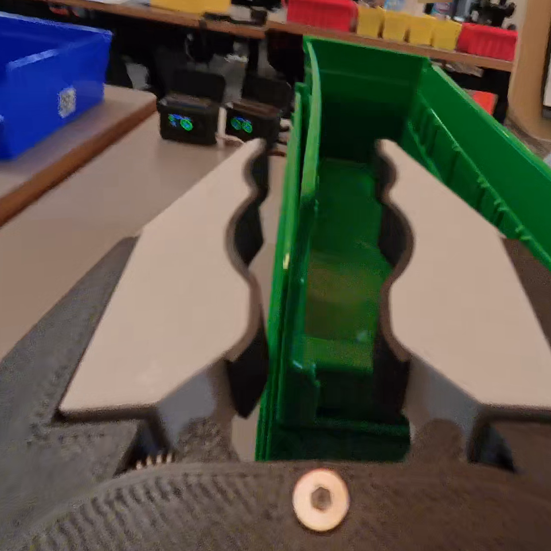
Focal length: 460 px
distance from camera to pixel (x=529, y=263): 0.083m
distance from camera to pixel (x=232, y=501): 0.057m
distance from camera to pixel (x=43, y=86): 0.526m
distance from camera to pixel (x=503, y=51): 1.636m
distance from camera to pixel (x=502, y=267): 0.083m
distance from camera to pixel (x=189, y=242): 0.094m
